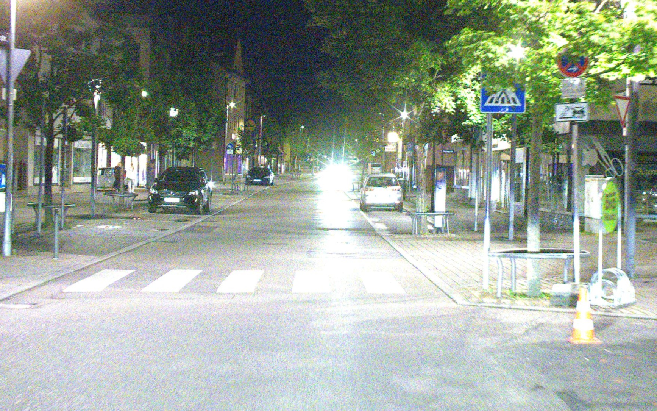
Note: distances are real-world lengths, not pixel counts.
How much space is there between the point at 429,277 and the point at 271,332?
7.73 m

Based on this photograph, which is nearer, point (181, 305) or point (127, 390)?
point (127, 390)

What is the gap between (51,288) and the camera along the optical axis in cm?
1788

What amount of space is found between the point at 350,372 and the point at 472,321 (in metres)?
3.92

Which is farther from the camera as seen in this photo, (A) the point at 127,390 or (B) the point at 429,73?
(B) the point at 429,73

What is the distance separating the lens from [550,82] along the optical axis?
51.6 ft

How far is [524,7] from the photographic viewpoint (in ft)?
50.8

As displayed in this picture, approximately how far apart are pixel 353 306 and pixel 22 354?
17.3 feet

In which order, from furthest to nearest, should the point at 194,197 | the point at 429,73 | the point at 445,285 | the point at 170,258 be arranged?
the point at 194,197 > the point at 429,73 > the point at 170,258 > the point at 445,285

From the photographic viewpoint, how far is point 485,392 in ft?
30.8

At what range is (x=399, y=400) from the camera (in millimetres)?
9118

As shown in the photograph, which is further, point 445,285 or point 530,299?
point 445,285

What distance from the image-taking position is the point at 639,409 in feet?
28.7

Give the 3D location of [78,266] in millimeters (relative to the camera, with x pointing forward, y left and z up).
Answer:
(21455, 4121, -1005)

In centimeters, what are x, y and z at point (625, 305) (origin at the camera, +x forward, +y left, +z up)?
(1512, -346, -116)

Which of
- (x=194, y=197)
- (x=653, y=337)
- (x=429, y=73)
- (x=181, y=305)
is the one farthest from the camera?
(x=194, y=197)

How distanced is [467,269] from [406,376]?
39.3 feet

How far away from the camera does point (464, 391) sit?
31.1 feet

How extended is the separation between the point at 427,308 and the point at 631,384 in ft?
19.2

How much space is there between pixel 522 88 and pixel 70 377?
870 cm

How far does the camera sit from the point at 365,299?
1655 cm

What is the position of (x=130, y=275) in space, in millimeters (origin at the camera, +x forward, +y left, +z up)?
(20349, 3108, -1085)

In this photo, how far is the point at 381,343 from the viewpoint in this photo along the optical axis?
476 inches
